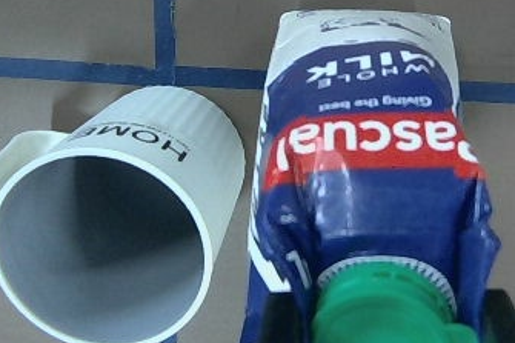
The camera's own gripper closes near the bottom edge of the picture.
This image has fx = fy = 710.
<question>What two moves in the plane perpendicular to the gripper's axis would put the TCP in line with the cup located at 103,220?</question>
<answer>left 12.3 cm, then down 2.7 cm</answer>
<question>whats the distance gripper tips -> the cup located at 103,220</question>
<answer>21.8 cm</answer>
